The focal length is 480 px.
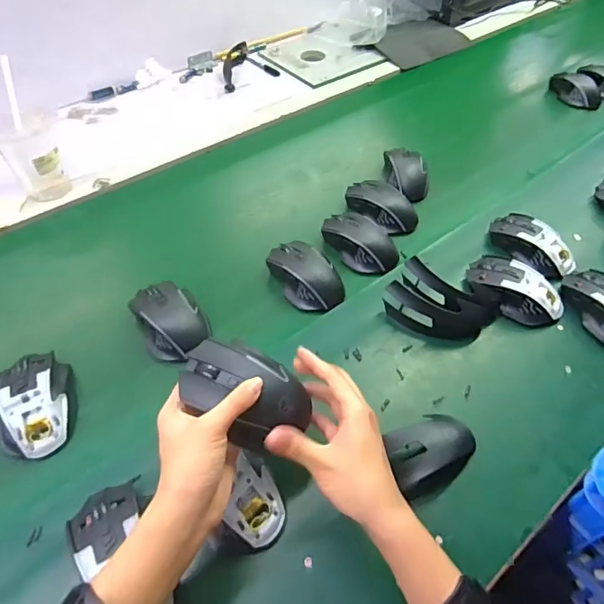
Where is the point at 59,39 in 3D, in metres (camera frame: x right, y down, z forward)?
(-0.432, -0.469, 0.817)

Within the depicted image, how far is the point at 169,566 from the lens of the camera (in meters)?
0.36

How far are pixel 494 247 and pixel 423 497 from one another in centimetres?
35.3

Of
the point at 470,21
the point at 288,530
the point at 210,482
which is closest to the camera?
the point at 210,482

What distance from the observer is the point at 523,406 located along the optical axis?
532 mm

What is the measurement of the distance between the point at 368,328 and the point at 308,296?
0.277 ft

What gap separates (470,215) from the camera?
716 millimetres

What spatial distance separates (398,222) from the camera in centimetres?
67.8

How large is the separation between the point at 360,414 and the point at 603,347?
0.34 metres

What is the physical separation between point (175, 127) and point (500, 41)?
83.6 cm

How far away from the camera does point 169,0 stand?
0.87 metres

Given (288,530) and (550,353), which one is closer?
(288,530)

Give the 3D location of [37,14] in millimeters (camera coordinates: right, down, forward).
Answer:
(-448, -488, 773)

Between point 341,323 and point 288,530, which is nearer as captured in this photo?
point 288,530

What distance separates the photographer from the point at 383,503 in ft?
1.28

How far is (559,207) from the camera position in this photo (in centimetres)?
72.0

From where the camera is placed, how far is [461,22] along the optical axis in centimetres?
113.0

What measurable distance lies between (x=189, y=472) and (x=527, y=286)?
43.3cm

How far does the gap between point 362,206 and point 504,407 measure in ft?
1.09

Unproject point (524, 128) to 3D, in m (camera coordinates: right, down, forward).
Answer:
(0.435, -0.340, 0.902)

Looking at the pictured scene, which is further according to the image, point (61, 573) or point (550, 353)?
point (550, 353)

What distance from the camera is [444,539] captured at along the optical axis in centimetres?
45.4

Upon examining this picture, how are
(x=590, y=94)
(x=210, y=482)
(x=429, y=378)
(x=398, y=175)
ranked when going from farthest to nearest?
(x=590, y=94)
(x=398, y=175)
(x=429, y=378)
(x=210, y=482)
